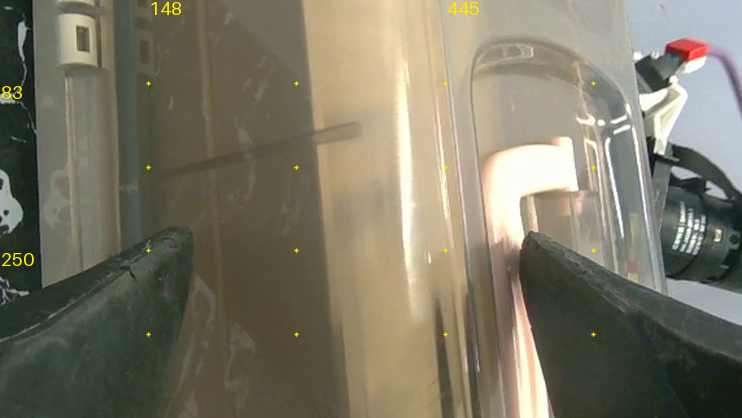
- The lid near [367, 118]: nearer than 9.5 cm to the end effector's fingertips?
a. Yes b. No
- a. Yes
